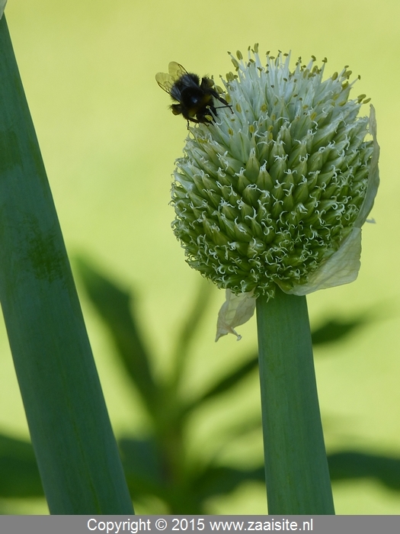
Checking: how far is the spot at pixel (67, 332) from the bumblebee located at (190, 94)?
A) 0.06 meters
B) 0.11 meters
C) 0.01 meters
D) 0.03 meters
A

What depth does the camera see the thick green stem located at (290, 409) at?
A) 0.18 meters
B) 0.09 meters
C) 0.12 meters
A

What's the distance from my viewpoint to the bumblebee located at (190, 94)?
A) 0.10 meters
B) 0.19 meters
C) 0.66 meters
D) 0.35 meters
B

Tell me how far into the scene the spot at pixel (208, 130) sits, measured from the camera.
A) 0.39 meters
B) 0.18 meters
B

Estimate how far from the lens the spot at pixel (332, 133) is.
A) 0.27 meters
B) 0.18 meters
B

